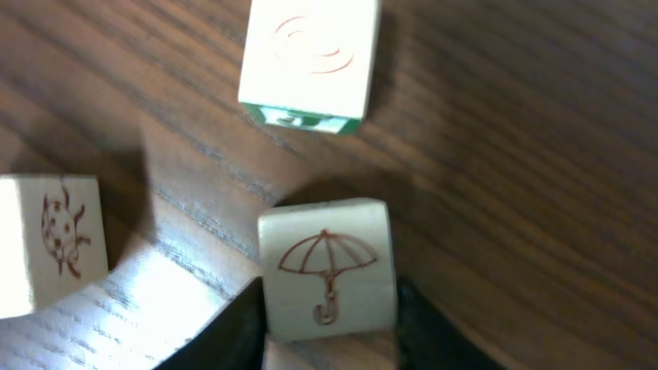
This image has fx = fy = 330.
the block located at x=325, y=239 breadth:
32 mm
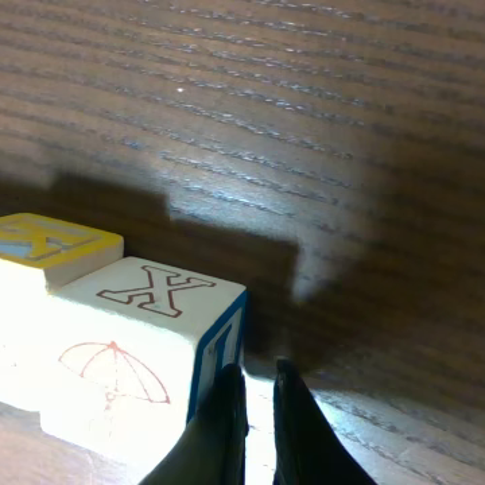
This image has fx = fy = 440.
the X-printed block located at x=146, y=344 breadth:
31 mm
